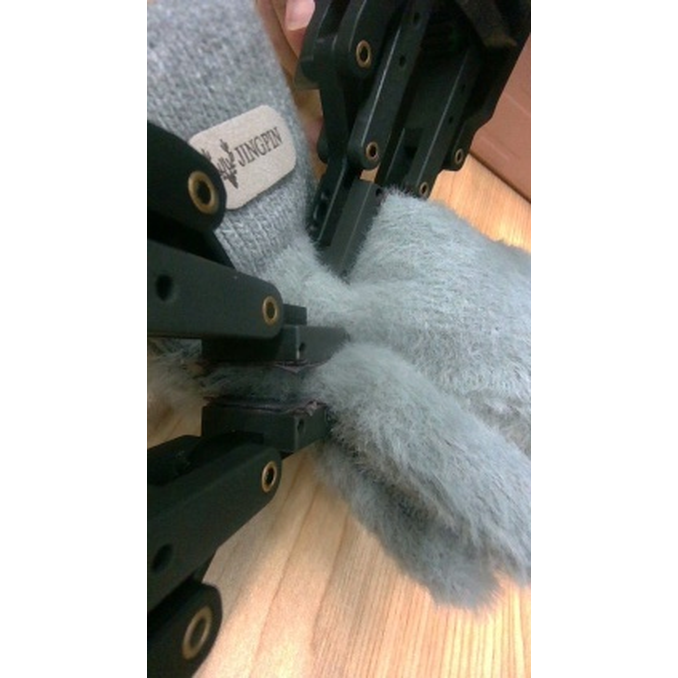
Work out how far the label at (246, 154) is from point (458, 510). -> 3.7 in.
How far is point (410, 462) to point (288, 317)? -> 1.7 in.
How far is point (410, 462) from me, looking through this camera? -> 3.1 in.
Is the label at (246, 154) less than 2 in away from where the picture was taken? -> No.
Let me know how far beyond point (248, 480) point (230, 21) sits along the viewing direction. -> 0.9 in.
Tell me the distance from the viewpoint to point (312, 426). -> 3.2 in.
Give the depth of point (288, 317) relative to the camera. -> 3.2 in.
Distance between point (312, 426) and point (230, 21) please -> 4.0 in.
